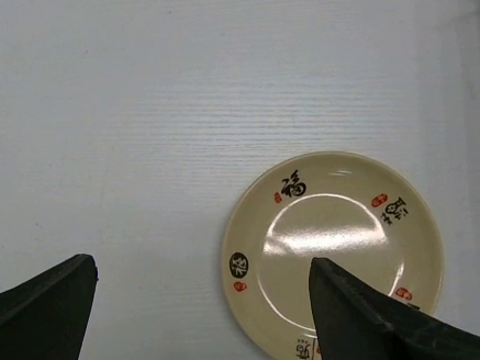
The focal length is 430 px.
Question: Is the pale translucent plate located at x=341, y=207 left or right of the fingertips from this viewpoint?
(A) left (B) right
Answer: B

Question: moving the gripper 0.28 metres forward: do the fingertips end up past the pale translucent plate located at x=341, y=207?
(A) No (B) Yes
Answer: B

